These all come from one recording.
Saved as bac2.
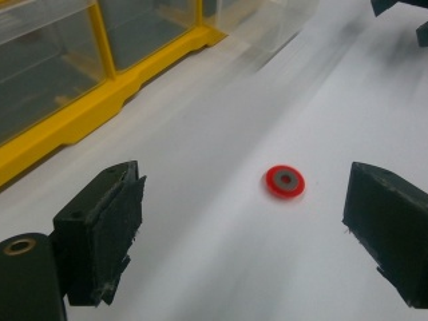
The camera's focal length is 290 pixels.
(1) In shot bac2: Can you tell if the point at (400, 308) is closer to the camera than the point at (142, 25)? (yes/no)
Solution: yes
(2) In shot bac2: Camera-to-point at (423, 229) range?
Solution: Approximately 6.8 cm.
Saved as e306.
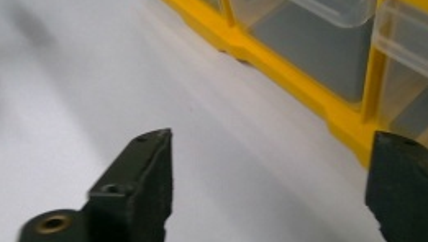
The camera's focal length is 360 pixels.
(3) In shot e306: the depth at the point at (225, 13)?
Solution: I'd say 25.0 cm.
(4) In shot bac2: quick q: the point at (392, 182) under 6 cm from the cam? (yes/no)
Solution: no
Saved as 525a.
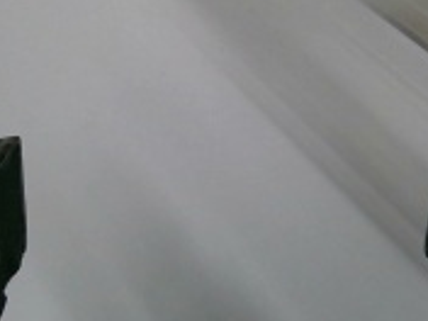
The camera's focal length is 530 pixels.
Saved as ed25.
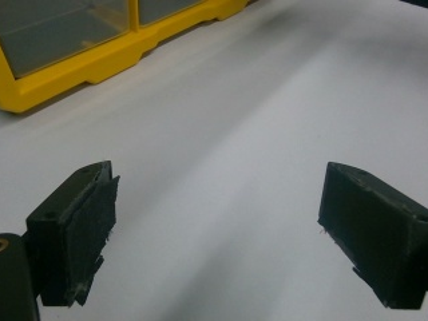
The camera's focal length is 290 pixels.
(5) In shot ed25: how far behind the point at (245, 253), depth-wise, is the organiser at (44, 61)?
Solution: I'd say 3.8 cm.
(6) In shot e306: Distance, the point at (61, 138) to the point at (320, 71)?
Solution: Looks like 19.4 cm.
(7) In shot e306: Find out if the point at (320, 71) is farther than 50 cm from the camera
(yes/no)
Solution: no
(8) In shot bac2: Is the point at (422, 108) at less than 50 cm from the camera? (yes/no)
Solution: yes
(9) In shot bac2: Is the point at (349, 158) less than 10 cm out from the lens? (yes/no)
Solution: no
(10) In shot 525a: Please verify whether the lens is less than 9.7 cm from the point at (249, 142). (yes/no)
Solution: no
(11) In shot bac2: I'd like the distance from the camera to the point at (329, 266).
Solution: Close to 18.2 cm.
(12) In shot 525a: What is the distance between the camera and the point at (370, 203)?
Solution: I'd estimate 16.8 cm.
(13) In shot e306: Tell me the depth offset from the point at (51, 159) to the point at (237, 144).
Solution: Roughly -3.5 cm.
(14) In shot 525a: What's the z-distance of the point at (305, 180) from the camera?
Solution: 17.3 cm or so.
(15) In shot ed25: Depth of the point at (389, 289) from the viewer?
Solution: Close to 7.6 cm.
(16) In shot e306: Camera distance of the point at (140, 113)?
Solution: Roughly 26.6 cm from the viewpoint.
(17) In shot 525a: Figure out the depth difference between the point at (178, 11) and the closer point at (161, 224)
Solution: The point at (178, 11) sits 4.4 cm further back.
